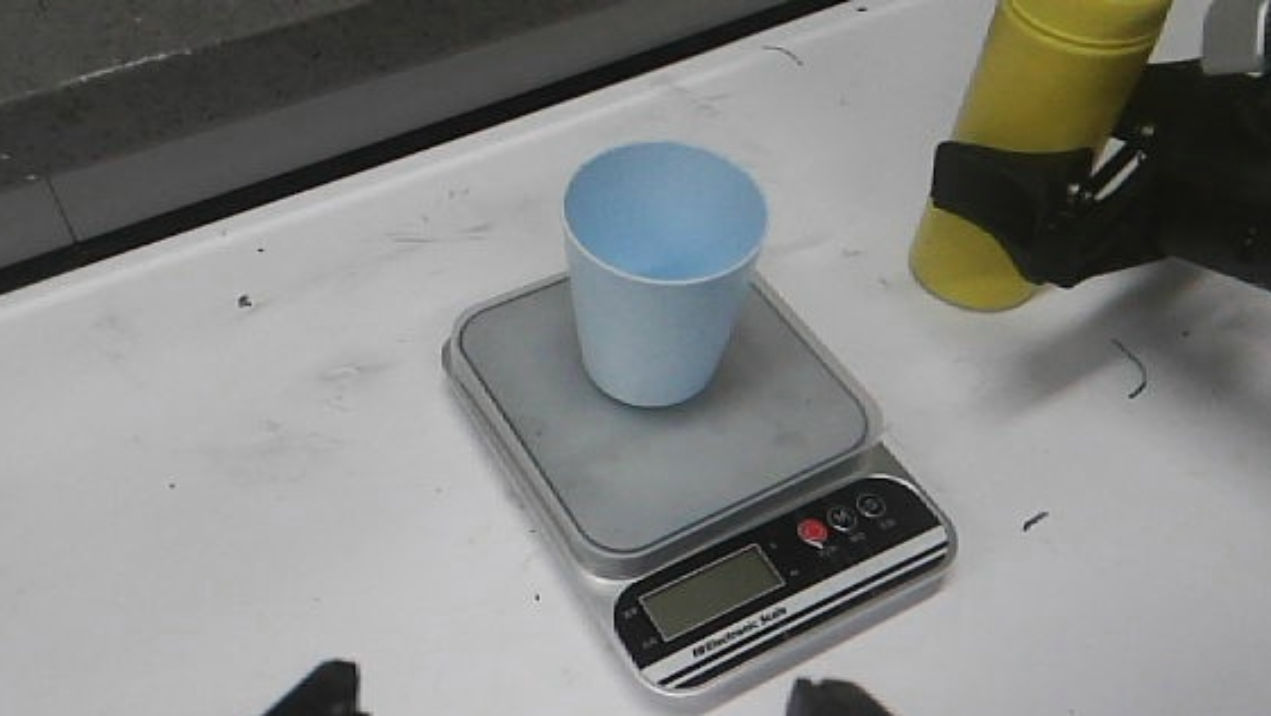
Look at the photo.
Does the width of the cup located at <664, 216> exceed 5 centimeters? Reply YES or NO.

YES

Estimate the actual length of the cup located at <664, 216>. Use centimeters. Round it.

10 centimeters

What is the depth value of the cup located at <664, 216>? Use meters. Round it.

0.44 meters

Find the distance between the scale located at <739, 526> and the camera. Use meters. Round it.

0.44 meters

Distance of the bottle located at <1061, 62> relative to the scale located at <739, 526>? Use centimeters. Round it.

22 centimeters

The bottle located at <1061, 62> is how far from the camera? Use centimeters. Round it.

43 centimeters

